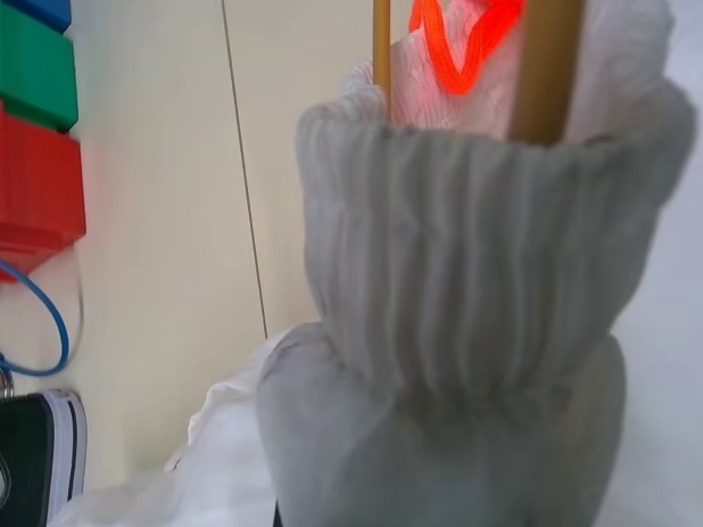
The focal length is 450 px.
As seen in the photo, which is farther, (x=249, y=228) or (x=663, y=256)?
(x=249, y=228)

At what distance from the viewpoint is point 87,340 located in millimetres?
385

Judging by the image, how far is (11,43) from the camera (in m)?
0.429

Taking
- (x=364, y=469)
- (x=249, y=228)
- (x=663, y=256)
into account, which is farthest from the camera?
(x=249, y=228)

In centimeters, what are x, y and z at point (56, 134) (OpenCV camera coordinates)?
(-28.3, -12.3, 43.0)

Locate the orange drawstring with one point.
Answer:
(466, 33)

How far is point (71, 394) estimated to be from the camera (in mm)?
380

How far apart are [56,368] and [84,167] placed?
189 millimetres

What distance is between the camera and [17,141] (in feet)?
1.303

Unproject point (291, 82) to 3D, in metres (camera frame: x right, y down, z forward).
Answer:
(-0.036, -0.111, 0.276)

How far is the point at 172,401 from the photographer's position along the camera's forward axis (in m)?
0.299

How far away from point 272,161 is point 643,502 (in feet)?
0.784

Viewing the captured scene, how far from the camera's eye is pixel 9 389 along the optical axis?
44.4 centimetres

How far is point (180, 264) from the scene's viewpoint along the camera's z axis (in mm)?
321

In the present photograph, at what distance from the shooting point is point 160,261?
1.109 ft

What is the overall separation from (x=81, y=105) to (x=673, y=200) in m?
0.507

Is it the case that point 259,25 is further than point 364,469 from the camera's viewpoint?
Yes

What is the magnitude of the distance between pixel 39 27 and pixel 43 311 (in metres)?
0.290
